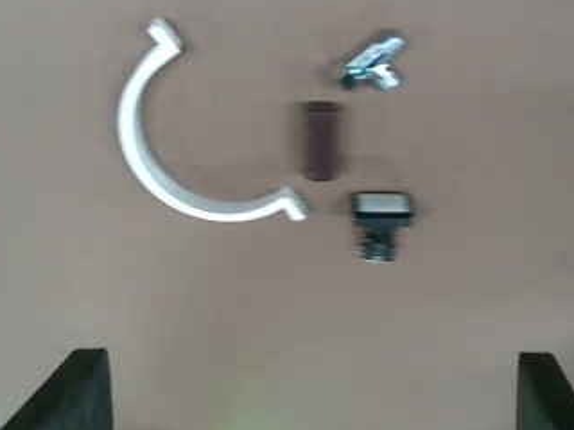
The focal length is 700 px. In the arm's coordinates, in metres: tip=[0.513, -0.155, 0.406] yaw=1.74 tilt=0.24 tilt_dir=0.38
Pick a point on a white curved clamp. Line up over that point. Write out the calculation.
White curved clamp: at (149, 174)
Where the gripper would land: (315, 43)
Offset right in the image ~ -0.139 m
Offset up in the image ~ -0.101 m
Image right, in the arm's axes = (cos(yaw), sin(yaw)) = (cos(1.74), sin(1.74)) = (-0.168, 0.986)
Image up, in the arm's axes = (-sin(yaw), cos(yaw)) = (-0.986, -0.168)
Move = offset right * image right + offset up * image up = -0.139 * (-0.168, 0.986) + (-0.101) * (-0.986, -0.168) = (0.123, -0.120) m
New position = tip + move = (0.513, -0.155) + (0.123, -0.120) = (0.636, -0.275) m
Length of the move = sqrt(0.123**2 + (-0.120)**2) = 0.172 m
Lined up before moving (within 0.02 m)? 0.172 >= 0.02, so no
